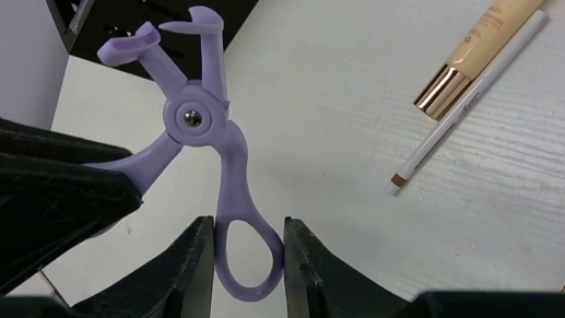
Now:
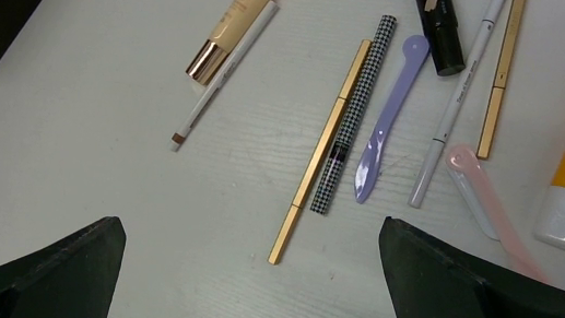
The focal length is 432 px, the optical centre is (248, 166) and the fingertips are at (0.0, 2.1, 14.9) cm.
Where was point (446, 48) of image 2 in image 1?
out of view
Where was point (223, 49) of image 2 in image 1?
[465, 76]
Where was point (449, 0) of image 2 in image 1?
out of view
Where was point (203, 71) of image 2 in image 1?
[437, 103]
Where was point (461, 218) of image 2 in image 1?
out of view
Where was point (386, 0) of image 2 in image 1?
out of view
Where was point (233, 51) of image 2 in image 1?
[478, 78]
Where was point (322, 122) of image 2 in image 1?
out of view
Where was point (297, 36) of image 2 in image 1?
out of view
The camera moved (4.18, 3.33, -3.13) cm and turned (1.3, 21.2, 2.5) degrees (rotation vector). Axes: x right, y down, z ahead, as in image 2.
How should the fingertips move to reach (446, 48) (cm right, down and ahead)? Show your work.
Same point in image 1: out of view, so can't triangulate
Estimated depth ≈ 23.8 cm
Right of the camera = (x - centre x) · depth / focal length = (446 - 248) · 23.8 / 432 = 10.9 cm
Down from the camera = (y - centre y) · depth / focal length = (48 - 166) · 23.8 / 432 = -6.5 cm
From the fingertips = (right, down, depth) - fingertips = (10.9, -6.5, 23.8) - (0.0, 2.1, 14.9) = (10.9, -8.6, 8.9) cm
Between the fingers? no
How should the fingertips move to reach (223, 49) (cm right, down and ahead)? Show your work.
Same point in image 1: (465, 76)
Lens distortion: small
With the camera's turn undone = (465, 76) rotated by (-1.3, -21.2, -2.5) degrees = (286, 90)
Parallax in x = 286 - 223 = 63 px
Pixels from centre = 286 - 248 = 38 px
Depth = (focal length · move right - pixels from centre · move ahead) / parallax = (432 · 4.18 - 38 · (-3.13)) / 63 = (1805.76 - (-118.94)) / 63 = 1924.7 / 63 = 30.6 cm
Right of the camera = (x - centre x) · depth / focal length = (223 - 248) · 30.6 / 432 = -1.8 cm
Down from the camera = (y - centre y) · depth / focal length = (49 - 166) · 30.6 / 432 = -8.3 cm
From the fingertips = (right, down, depth) - fingertips = (-1.8, -8.3, 30.6) - (0.0, 2.1, 14.9) = (-1.8, -10.4, 15.7) cm
Between the fingers? no
